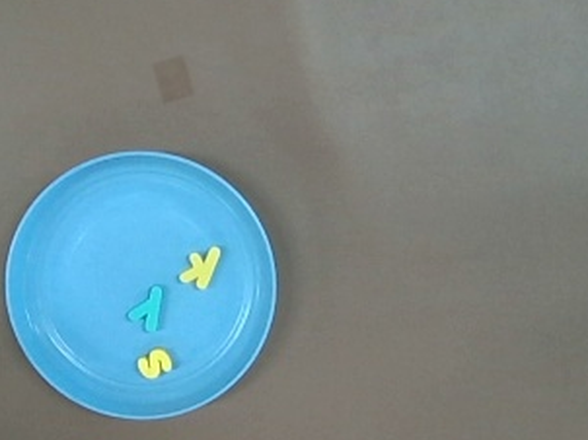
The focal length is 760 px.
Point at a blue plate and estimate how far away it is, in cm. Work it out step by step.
Pixel: (108, 302)
Edge pixels: (6, 285), (275, 285)
Span in pixels = 275 - 6 = 269 px
Real span ~ 19.7 cm
Distance from the camera = focal length * real span / span in pixels = 760 * 19.7 / 269 = 55.7 cm
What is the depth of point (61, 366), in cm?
56.9
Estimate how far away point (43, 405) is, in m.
0.586
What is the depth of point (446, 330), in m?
0.577
